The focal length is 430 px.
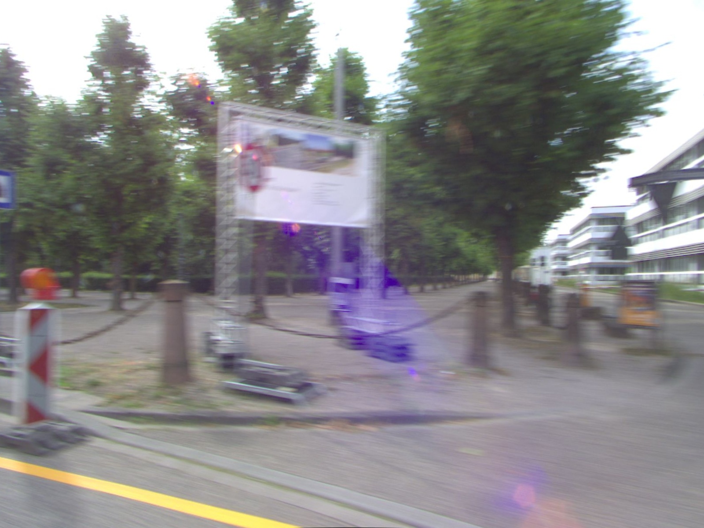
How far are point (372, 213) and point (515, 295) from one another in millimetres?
4150

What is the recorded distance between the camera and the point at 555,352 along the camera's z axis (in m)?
8.12

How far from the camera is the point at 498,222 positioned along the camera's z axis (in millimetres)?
8804

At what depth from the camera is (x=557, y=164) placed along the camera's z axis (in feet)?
26.7

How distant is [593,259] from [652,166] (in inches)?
1216

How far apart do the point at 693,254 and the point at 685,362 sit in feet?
96.1

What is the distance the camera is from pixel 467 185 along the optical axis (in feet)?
34.6

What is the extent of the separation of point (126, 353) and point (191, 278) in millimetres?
34401

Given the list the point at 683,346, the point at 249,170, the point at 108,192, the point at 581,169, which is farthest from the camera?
the point at 108,192

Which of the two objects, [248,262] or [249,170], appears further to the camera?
[248,262]

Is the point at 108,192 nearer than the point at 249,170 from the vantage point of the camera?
No

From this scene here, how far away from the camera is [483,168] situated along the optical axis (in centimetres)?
810

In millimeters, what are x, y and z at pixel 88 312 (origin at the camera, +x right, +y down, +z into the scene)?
(-9780, 1714, 15880)

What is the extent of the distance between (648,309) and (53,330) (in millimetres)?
9214

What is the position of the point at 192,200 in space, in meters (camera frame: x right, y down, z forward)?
(-7.93, -3.04, 21.46)

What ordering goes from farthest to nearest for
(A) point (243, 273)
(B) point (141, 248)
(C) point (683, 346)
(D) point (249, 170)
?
(A) point (243, 273) > (B) point (141, 248) > (C) point (683, 346) > (D) point (249, 170)

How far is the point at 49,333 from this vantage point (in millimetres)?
3978

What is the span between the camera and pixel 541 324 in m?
11.8

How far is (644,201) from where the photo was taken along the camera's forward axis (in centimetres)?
4201

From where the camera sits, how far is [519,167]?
8363 mm

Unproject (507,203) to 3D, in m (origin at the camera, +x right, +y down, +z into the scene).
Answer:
(3.16, -1.18, 8.84)

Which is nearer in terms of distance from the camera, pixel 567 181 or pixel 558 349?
pixel 567 181

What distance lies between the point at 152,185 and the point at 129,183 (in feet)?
3.19
